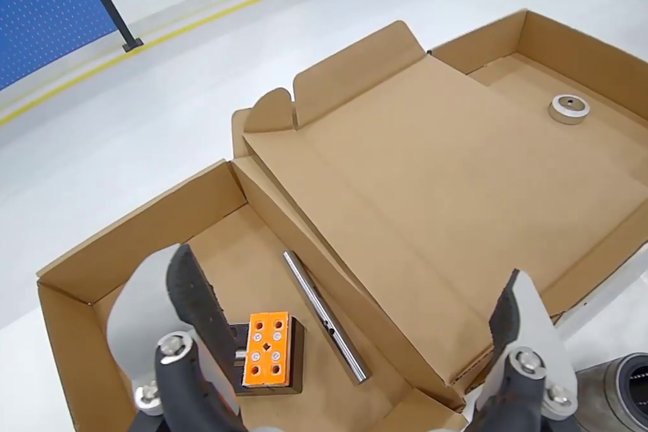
**So which is further, the orange block or the steel rod? Use a full sentence.**
Given the orange block and the steel rod, the farther one from the lens is the steel rod.

**gripper aperture needed for the orange block? Use a full sentence.**
The real width of the orange block is roughly 0.035 metres.

**The orange block — real length? Use a full sentence.**
The estimated length of the orange block is 0.057 metres.

**Estimate the distance that separates the orange block at pixel column 266, row 353 and the steel rod at pixel column 324, row 319. Use a full sentence.**
The direct distance between the orange block and the steel rod works out to 0.067 metres.

